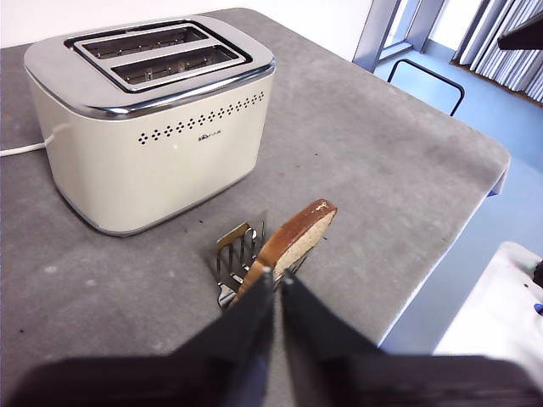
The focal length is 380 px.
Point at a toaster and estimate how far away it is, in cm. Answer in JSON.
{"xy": [153, 144], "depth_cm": 37.3}
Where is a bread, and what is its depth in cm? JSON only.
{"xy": [297, 238], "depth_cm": 32.9}
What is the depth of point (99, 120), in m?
0.330
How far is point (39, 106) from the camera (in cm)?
37.6
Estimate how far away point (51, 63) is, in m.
0.355
